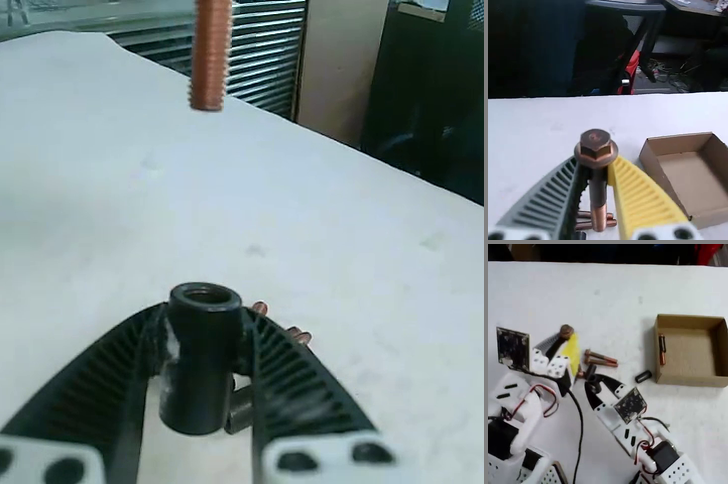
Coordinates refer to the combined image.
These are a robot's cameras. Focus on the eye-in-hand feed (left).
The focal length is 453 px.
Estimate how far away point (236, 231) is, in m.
0.350
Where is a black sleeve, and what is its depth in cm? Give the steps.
Location: (201, 348)
Edge pixels: (186, 434), (211, 283)
Span in pixels = √((211 − 186)² + (434 − 283)²) = 153 px
Physical span ≈ 4.3 cm
Distance from the camera = focal length × physical span / span in pixels = 453 × 4.3 / 153 = 12.7 cm
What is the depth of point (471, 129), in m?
0.517
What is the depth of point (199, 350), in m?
0.122
